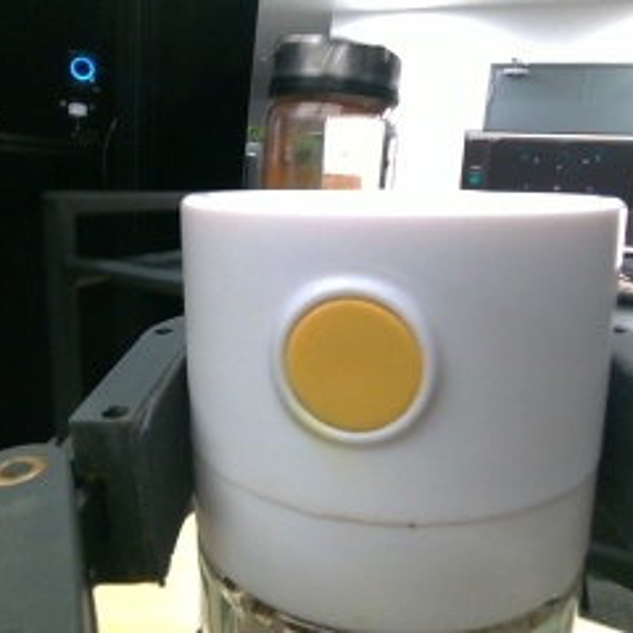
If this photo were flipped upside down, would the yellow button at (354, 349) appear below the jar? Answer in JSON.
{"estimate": "no"}

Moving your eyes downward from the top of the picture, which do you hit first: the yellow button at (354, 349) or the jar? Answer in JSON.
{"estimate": "the jar"}

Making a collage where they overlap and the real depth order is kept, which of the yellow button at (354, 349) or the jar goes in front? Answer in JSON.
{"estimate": "the yellow button"}

